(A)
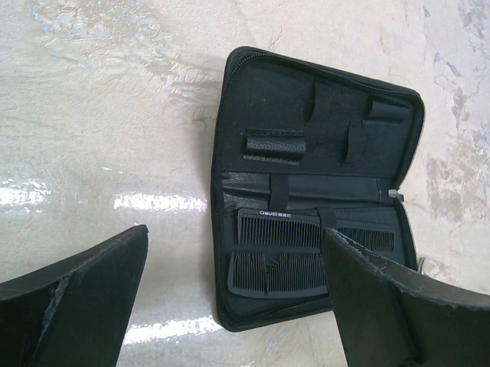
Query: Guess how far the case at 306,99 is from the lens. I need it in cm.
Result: 23.9 centimetres or so.
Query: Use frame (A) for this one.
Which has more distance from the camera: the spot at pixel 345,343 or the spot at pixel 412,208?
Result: I think the spot at pixel 412,208.
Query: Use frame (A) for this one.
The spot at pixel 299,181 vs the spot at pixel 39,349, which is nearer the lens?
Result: Closer: the spot at pixel 39,349
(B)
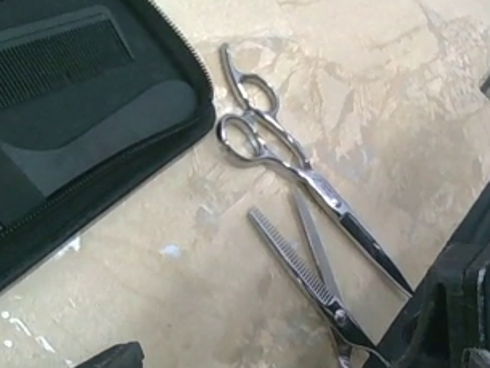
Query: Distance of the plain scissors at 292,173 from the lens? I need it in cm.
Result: Maybe 32.9 centimetres.
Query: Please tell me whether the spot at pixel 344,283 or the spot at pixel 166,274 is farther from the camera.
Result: That would be the spot at pixel 344,283.
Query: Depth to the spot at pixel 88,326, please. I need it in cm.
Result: It's 24.2 centimetres away.
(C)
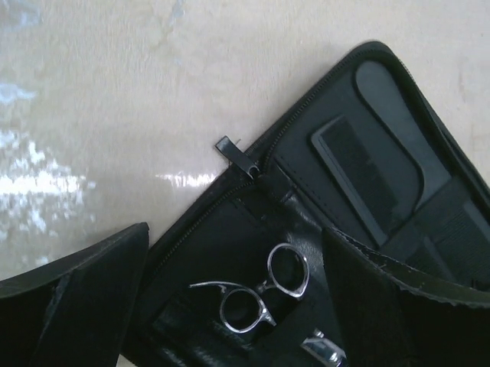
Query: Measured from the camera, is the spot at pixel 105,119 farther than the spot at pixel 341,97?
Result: no
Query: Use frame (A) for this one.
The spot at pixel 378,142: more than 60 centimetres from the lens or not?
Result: no
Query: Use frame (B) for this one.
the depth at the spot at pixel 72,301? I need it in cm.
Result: 24.2 centimetres from the camera.
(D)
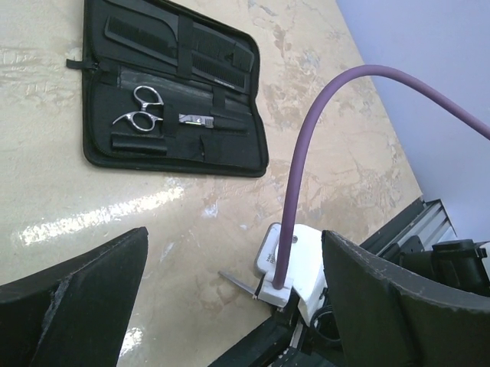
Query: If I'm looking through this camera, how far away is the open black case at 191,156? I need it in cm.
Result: The depth is 33.3 centimetres.
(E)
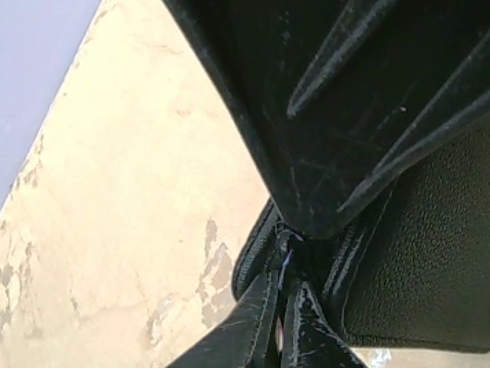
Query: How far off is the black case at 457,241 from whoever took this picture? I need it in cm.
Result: I'd estimate 19.2 centimetres.
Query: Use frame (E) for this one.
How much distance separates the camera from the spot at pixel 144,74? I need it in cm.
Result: The camera is 61.5 centimetres from the spot at pixel 144,74.
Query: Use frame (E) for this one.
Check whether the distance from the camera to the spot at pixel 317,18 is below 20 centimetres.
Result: yes
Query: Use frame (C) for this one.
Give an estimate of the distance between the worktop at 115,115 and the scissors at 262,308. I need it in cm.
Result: Roughly 12.5 centimetres.
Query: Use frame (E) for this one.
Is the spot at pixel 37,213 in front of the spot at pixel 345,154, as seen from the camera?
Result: no
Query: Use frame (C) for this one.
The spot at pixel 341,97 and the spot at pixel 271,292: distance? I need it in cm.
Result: Estimated: 12.0 centimetres.
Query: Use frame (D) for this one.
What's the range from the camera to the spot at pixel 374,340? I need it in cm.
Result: About 8.6 centimetres.
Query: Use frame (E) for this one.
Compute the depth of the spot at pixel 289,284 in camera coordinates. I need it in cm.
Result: It's about 13.1 centimetres away.
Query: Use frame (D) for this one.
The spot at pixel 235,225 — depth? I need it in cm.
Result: About 35.5 centimetres from the camera.
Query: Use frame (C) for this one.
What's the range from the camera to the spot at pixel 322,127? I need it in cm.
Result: 17.1 centimetres from the camera.
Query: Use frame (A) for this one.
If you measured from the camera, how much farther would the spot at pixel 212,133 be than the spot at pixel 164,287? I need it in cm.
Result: That's about 3.6 centimetres.
